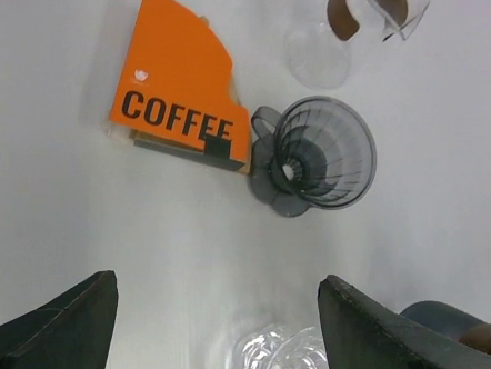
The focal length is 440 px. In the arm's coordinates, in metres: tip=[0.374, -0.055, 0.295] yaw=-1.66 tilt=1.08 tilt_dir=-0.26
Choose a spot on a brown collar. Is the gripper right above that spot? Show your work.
Brown collar: at (372, 9)
Going straight down, the gripper lands at: (132, 303)
Error right in the image: about 0.191 m
Error up in the image: about 0.257 m
Image right, in the arm's axes = (cos(yaw), sin(yaw)) = (cos(-1.66), sin(-1.66)) = (-0.089, -0.996)
Image up, in the arm's axes = (-sin(yaw), cos(yaw)) = (0.996, -0.089)
Move = error right * image right + error up * image up = 0.191 * (-0.089, -0.996) + 0.257 * (0.996, -0.089) = (0.239, -0.213) m
Target = tip + move = (0.374, -0.055) + (0.239, -0.213) = (0.613, -0.268) m
Distance to move = sqrt(0.239^2 + (-0.213)^2) = 0.320 m
Lined up (within 0.02 m)? 0.320 >= 0.02, so no
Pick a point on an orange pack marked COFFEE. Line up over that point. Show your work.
Orange pack marked COFFEE: at (181, 96)
Going straight down, the gripper lands at: (132, 303)
Error right in the image: about 0.031 m
Error up in the image: about 0.180 m
Image right, in the arm's axes = (cos(yaw), sin(yaw)) = (cos(-1.66), sin(-1.66)) = (-0.089, -0.996)
Image up, in the arm's axes = (-sin(yaw), cos(yaw)) = (0.996, -0.089)
Move = error right * image right + error up * image up = 0.031 * (-0.089, -0.996) + 0.180 * (0.996, -0.089) = (0.177, -0.047) m
Target = tip + move = (0.374, -0.055) + (0.177, -0.047) = (0.551, -0.102) m
Distance to move = sqrt(0.177^2 + (-0.047)^2) = 0.183 m
Lined up to begin with (within 0.02 m)? 0.183 >= 0.02, so no
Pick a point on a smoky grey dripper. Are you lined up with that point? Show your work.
Smoky grey dripper: at (323, 152)
Going straight down, the gripper lands at: (132, 303)
Error right in the image: about 0.185 m
Error up in the image: about 0.152 m
Image right, in the arm's axes = (cos(yaw), sin(yaw)) = (cos(-1.66), sin(-1.66)) = (-0.089, -0.996)
Image up, in the arm's axes = (-sin(yaw), cos(yaw)) = (0.996, -0.089)
Move = error right * image right + error up * image up = 0.185 * (-0.089, -0.996) + 0.152 * (0.996, -0.089) = (0.135, -0.198) m
Target = tip + move = (0.374, -0.055) + (0.135, -0.198) = (0.509, -0.253) m
Distance to move = sqrt(0.135^2 + (-0.198)^2) = 0.240 m
Lined up (within 0.02 m)? 0.240 >= 0.02, so no
